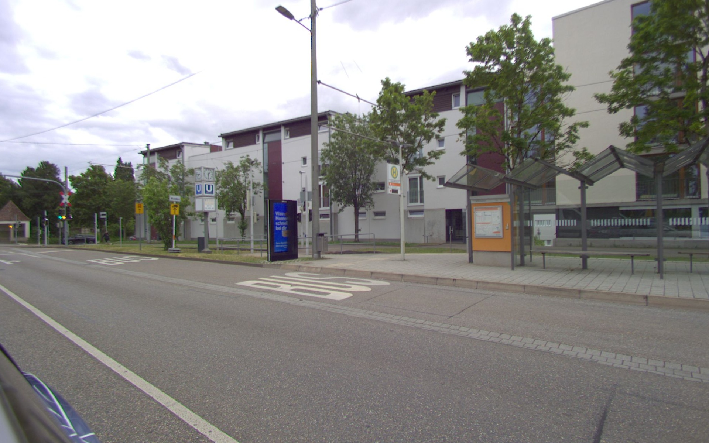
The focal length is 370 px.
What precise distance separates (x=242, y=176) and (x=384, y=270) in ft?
97.7

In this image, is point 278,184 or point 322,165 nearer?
point 322,165

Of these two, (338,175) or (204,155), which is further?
(204,155)

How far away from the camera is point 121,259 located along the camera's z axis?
2029 cm

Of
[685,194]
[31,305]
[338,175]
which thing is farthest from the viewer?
[338,175]

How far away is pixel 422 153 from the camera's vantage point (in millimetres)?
27217

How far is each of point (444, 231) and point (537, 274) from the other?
17.6m

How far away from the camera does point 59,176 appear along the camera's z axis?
59.0 metres

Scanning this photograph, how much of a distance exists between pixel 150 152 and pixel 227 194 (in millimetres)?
18569

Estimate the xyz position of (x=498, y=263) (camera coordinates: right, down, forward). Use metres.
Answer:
(4.22, 1.18, 10.41)

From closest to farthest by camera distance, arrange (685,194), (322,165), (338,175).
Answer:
1. (685,194)
2. (338,175)
3. (322,165)

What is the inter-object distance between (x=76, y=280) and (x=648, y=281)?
15613 millimetres

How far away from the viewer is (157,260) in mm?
18515

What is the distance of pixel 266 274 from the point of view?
11.9 m

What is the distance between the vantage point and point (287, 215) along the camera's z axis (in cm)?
1530

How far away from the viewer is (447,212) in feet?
90.1

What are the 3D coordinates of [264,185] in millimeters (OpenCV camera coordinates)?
(-7624, -3054, 33400)

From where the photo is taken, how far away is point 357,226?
28311 mm

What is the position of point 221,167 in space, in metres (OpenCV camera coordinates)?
(-13.78, -5.54, 39.70)

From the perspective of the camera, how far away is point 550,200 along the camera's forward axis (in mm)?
22605

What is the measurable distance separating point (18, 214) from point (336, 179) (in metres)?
56.9

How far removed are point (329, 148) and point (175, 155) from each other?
971 inches
